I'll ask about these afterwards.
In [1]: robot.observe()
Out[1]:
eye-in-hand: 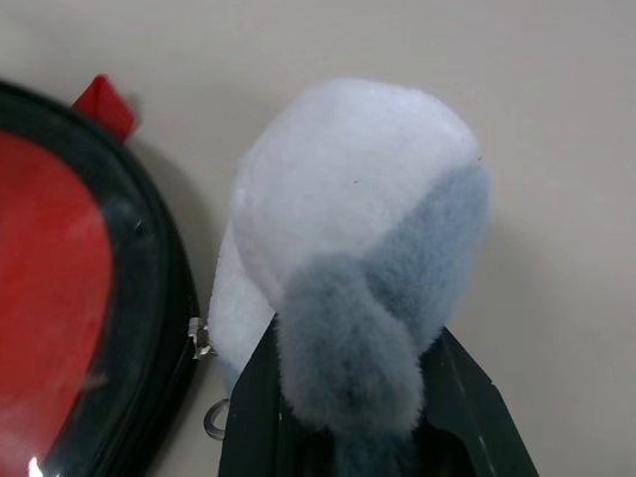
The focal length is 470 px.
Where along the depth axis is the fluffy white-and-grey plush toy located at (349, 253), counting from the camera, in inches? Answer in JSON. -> {"result_in": 2.6}
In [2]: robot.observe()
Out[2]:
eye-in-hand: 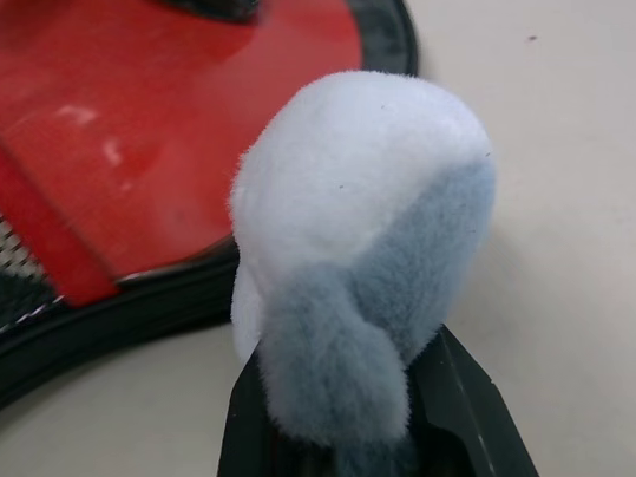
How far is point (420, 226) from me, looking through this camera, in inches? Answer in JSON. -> {"result_in": 2.6}
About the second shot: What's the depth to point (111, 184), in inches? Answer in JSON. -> {"result_in": 5.4}
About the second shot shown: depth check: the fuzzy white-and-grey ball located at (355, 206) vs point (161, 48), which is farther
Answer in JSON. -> {"result": "point (161, 48)"}
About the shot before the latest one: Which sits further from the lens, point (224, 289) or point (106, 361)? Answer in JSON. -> {"result": "point (106, 361)"}
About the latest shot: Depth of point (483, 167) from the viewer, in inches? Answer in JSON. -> {"result_in": 3.0}
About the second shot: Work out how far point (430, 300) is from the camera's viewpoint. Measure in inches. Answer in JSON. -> {"result_in": 2.7}
